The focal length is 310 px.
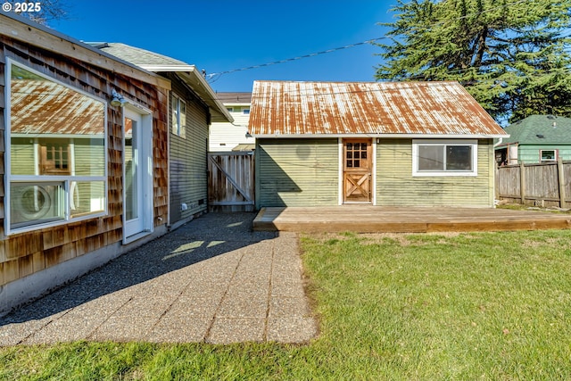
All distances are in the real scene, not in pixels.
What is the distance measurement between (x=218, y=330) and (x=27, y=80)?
2.93 metres

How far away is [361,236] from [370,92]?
7260 mm

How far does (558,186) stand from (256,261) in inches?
398

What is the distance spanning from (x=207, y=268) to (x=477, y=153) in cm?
853

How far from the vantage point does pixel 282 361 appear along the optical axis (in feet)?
6.40

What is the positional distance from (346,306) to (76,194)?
3.29 m

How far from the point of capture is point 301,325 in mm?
2424

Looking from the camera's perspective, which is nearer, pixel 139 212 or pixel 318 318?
pixel 318 318

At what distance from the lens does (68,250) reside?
3.41 meters

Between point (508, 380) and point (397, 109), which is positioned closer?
point (508, 380)

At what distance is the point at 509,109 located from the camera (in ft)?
63.5

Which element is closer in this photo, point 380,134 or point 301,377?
point 301,377

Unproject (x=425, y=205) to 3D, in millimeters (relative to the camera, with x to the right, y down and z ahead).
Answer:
(4096, 445, 9008)

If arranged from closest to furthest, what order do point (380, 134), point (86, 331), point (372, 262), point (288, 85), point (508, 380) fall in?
1. point (508, 380)
2. point (86, 331)
3. point (372, 262)
4. point (380, 134)
5. point (288, 85)

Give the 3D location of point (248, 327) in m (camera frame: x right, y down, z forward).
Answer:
(-0.29, 1.07, 2.40)

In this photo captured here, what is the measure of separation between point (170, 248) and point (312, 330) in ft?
11.2

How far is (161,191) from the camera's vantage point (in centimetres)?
593

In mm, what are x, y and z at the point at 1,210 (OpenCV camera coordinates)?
(-2368, 164, 2559)

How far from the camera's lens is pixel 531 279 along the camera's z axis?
11.0 feet

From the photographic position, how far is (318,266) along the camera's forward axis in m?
3.93

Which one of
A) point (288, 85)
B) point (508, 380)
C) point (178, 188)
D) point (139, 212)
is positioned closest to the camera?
point (508, 380)

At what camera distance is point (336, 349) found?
6.77 ft

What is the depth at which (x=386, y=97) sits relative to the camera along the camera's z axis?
10.9m
